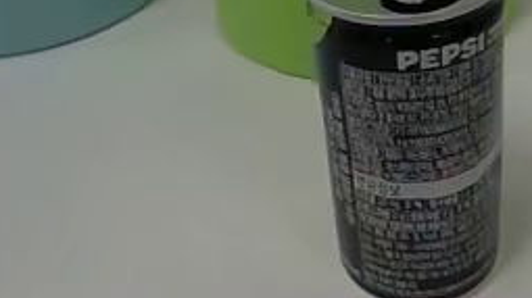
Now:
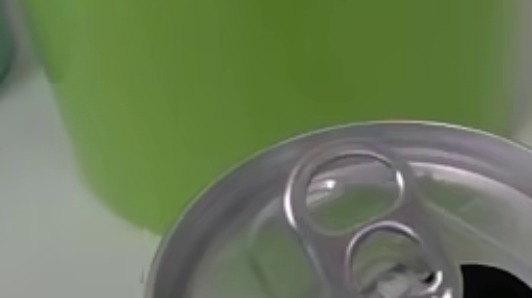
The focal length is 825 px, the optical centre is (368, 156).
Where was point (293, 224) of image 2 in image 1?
out of view
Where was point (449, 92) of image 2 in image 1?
out of view
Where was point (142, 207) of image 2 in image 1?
[266, 49]
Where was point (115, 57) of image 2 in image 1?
out of view
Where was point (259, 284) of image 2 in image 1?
out of view
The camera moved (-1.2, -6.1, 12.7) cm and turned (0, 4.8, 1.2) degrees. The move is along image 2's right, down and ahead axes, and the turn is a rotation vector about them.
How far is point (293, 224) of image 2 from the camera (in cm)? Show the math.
Same point in image 1: out of view, so can't triangulate
Estimated depth ≈ 9.4 cm
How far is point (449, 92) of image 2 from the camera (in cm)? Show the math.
Same point in image 1: out of view, so can't triangulate
Estimated depth ≈ 22.0 cm
